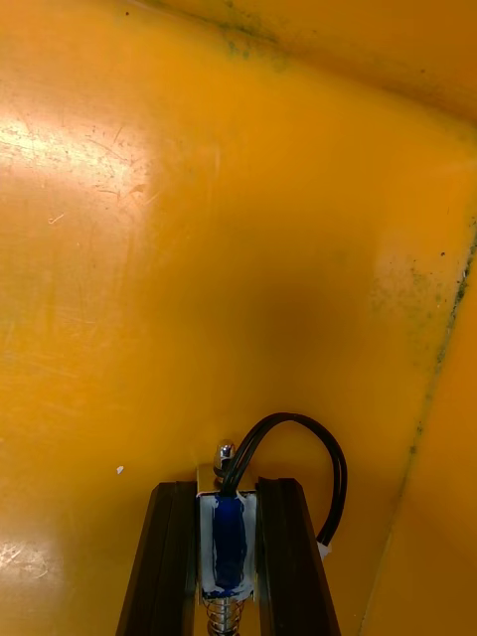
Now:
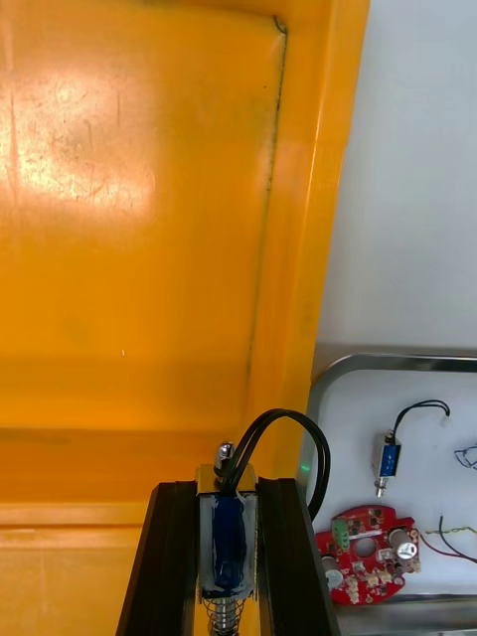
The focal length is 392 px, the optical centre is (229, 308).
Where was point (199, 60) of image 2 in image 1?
[323, 182]
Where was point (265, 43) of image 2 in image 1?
[457, 171]
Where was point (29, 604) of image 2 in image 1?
out of view
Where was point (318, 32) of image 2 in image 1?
out of view
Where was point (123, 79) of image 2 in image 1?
[150, 199]
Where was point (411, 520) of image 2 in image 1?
out of view
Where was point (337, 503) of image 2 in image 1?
out of view
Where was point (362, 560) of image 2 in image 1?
out of view
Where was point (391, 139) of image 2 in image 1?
out of view
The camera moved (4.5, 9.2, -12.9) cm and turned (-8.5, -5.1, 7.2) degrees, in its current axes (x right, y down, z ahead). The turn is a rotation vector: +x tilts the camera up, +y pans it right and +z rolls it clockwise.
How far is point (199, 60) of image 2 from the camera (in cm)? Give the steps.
Match in image 1: (323, 182)
Lens distortion: small
Without the rotation = (323, 182) rotated by (8.5, 5.1, -7.2) degrees = (346, 96)
Parallax in x = 346 - 199 = 147 px
Pixels from centre = 346 - 229 = 117 px
Depth = (focal length × move right - pixels from centre × move ahead) / parallax = (392 × 4.5 - 117 × (-12.9)) / 147 = (1764 - (-1509.3)) / 147 = 3273.3 / 147 = 22.3 cm
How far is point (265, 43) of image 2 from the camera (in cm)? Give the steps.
Match in image 1: (457, 171)
Lens distortion: small
Without the rotation = (457, 171) rotated by (8.5, 5.1, -7.2) degrees = (500, 56)
Parallax in x = 500 - 265 = 235 px
Pixels from centre = 500 - 229 = 271 px
Depth = (focal length × move right - pixels from centre × move ahead) / parallax = (392 × 4.5 - 271 × (-12.9)) / 235 = (1764 - (-3495.9)) / 235 = 5259.9 / 235 = 22.4 cm
